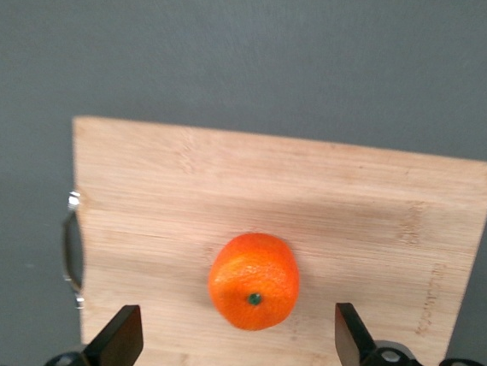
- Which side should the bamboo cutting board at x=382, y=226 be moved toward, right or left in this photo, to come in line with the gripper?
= left
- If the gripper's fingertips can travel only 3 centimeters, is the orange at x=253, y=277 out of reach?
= Yes.
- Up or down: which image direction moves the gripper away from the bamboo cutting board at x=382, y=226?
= down
